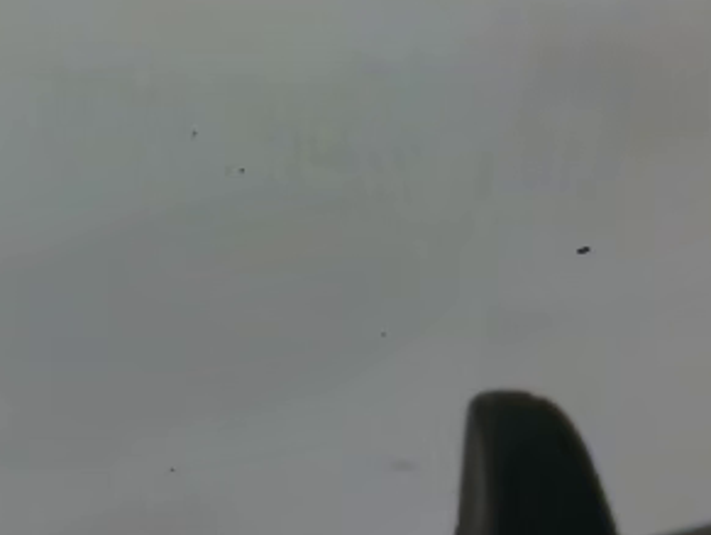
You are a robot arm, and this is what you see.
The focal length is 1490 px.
Tell me how far into the scene point (x=233, y=255) sits, measured from the camera. (in mm) A rough figure will do.
Answer: 406 mm
Depth to point (x=208, y=289), please. (in mm) A rough figure will do.
Answer: 401 mm
From point (x=201, y=247), how far is point (x=526, y=377) (mm)? A rough figure will do.
Answer: 94 mm
Please report the distance between the lens and point (x=609, y=255). (in mm) A rough figure will do.
Answer: 426 mm
